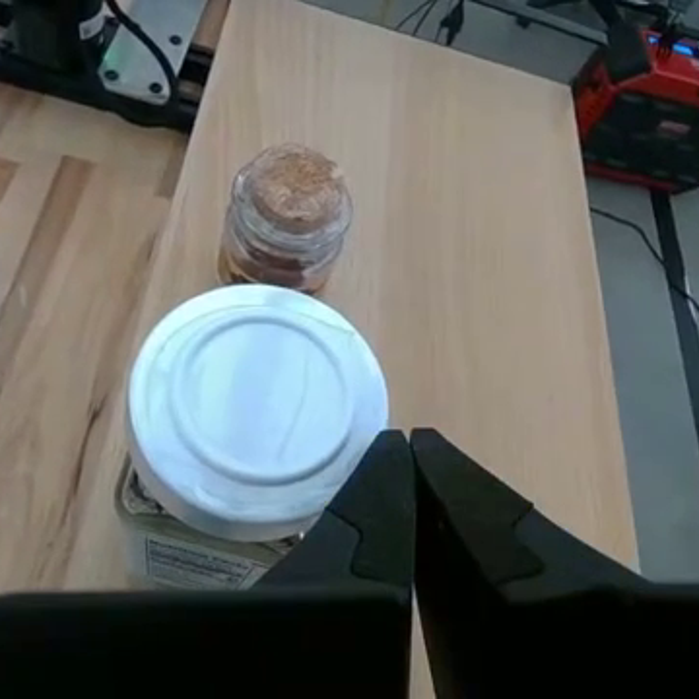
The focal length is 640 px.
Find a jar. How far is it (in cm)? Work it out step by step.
Location: (288, 212)
Endpoints: (228, 207), (348, 229)
Span in pixels = √((348 - 228)² + (229 - 207)²) = 122 px
Physical span ≈ 3.9 cm
Depth = focal length · physical span / span in pixels = 640 · 3.9 / 122 = 20.5 cm
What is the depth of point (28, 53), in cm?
42.6
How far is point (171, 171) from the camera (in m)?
0.445
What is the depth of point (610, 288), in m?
1.731
